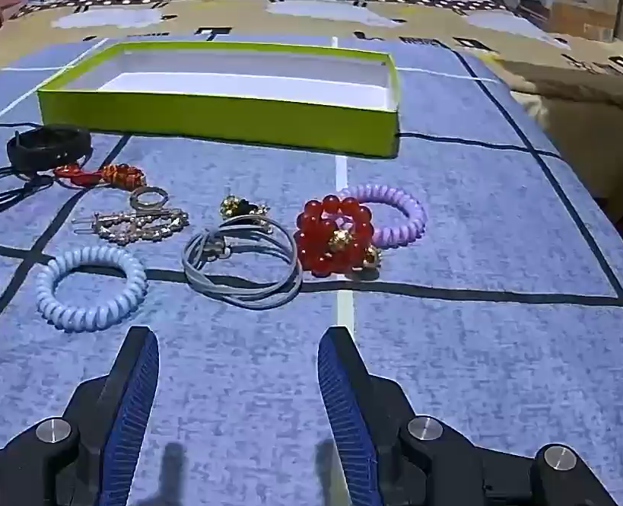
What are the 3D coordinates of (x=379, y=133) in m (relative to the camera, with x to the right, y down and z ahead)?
(0.046, -0.078, 0.301)

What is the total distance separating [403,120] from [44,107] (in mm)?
290

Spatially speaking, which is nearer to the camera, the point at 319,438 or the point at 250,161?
the point at 319,438

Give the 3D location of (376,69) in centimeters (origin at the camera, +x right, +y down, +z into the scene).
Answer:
(6.5, -16.9, 41.2)

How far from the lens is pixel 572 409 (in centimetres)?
16.3

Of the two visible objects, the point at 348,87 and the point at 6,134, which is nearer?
the point at 6,134

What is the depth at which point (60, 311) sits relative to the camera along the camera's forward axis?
0.581 feet

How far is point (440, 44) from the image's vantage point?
845 mm

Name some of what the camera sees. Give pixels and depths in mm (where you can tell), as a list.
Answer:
- purple coil tie (391, 211)
- empty lime-green box (220, 112): 305 mm
- sparkly clip (132, 227): 235 mm
- pale blue coil bracelet (90, 285)
- red bead bracelet (334, 234)

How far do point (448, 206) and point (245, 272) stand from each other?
0.129 m

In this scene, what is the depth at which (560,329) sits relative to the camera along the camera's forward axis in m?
0.197

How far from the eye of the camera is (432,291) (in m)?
0.214

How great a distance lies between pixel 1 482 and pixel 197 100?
0.932ft

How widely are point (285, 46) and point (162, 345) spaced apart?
0.336 meters

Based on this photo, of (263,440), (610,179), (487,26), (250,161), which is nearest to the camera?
(263,440)

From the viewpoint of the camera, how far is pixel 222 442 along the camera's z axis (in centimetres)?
14.8

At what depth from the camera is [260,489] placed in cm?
13.5

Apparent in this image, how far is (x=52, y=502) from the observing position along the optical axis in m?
0.057
